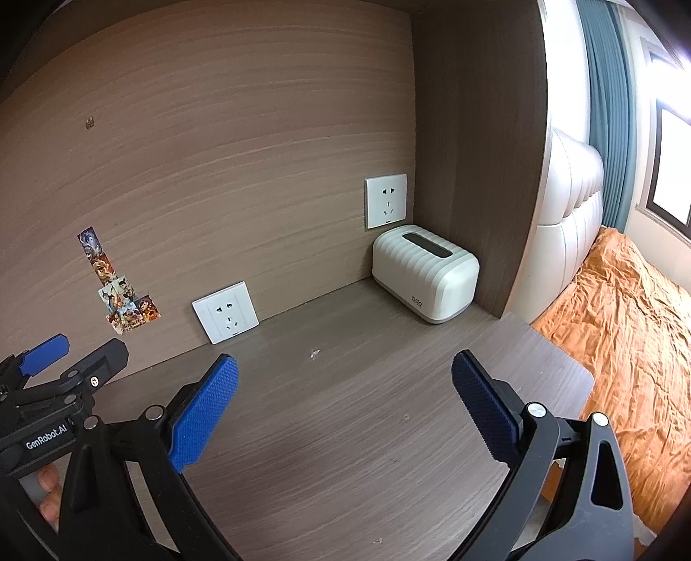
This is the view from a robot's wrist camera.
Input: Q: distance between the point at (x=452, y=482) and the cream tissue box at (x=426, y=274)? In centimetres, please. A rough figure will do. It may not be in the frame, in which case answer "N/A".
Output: 27cm
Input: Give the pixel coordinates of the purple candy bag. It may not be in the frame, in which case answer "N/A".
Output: N/A
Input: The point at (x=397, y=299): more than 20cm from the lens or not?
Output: yep
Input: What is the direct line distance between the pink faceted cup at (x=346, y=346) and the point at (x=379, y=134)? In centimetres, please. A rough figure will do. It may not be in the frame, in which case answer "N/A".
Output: N/A
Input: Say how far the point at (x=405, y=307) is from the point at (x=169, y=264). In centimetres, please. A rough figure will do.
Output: 36cm
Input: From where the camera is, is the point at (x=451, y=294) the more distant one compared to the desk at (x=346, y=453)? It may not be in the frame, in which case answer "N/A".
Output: yep
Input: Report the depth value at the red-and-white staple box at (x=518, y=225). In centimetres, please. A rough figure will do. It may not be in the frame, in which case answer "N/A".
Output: N/A
